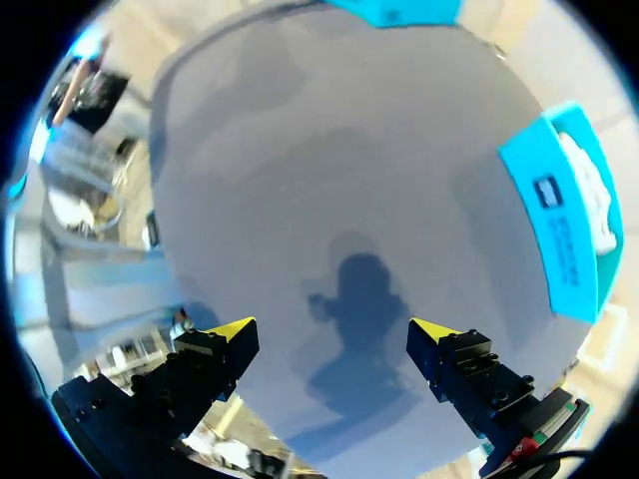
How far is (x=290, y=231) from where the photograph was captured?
0.297 m

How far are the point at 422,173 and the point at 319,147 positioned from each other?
160mm

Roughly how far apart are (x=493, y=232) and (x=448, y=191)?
10.4 cm

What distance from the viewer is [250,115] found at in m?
0.309

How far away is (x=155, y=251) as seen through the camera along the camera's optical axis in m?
0.598

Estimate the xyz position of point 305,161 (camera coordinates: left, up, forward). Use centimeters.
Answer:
(4.3, 12.7, 29.7)

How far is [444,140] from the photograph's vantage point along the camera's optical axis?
276mm

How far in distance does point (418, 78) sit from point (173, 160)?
52.5 cm

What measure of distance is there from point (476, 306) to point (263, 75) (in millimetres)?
587

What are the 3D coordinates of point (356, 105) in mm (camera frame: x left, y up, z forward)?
(-39, 232, 291)

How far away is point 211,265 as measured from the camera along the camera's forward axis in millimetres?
310

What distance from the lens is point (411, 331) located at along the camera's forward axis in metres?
0.112

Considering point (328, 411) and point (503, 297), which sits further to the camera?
point (328, 411)

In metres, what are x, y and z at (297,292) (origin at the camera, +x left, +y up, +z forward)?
(0.053, -0.068, 0.295)

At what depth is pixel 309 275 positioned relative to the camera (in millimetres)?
294

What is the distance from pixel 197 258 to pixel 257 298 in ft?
0.445

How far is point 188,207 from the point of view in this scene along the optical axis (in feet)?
1.041

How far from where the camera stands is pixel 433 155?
0.913 ft

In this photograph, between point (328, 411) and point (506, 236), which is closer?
point (506, 236)

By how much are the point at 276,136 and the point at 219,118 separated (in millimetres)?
153

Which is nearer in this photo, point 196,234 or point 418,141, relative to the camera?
point 418,141
